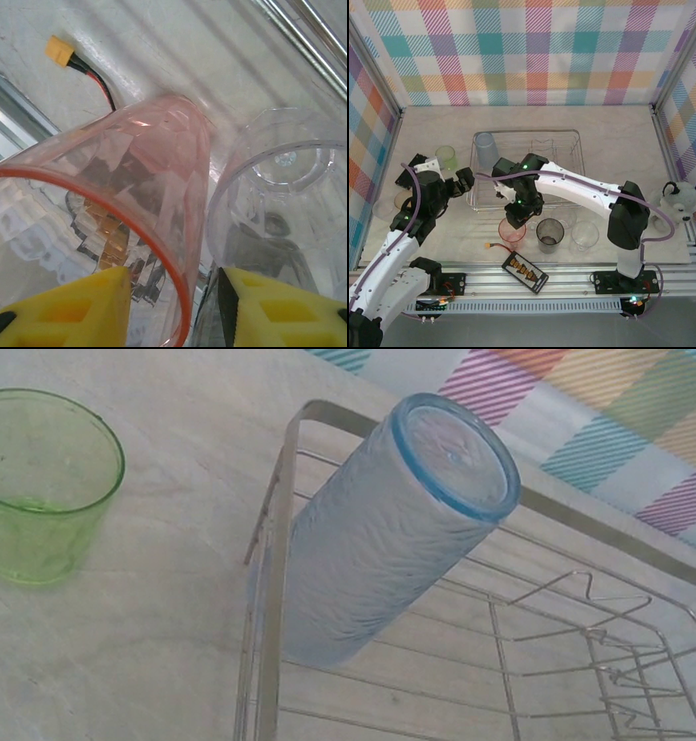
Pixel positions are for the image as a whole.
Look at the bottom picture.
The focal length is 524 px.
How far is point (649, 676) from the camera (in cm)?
50.1
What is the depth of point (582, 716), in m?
0.426
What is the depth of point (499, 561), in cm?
48.5
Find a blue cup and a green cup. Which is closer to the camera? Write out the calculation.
Blue cup: at (384, 532), depth ≈ 22.0 cm
Green cup: at (32, 480), depth ≈ 29.2 cm
Comparison: 22.0 < 29.2
Closer: blue cup
